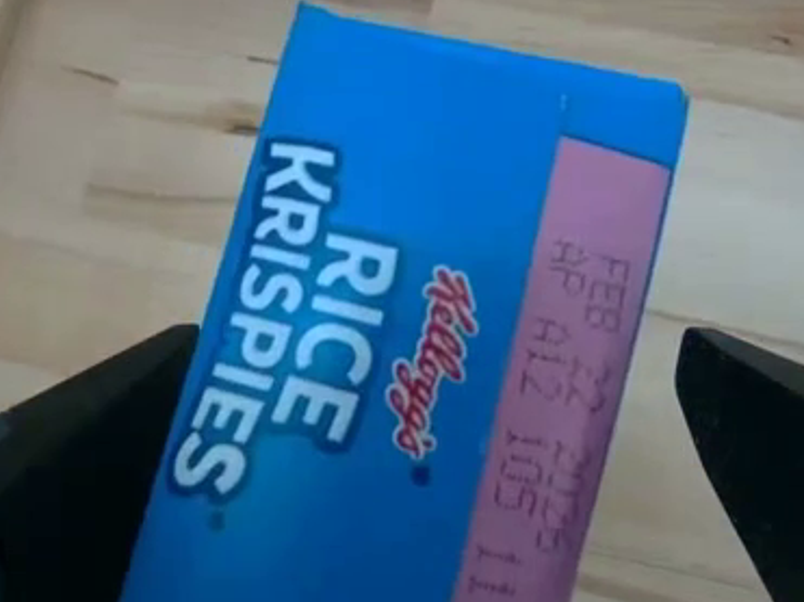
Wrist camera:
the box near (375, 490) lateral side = Left.
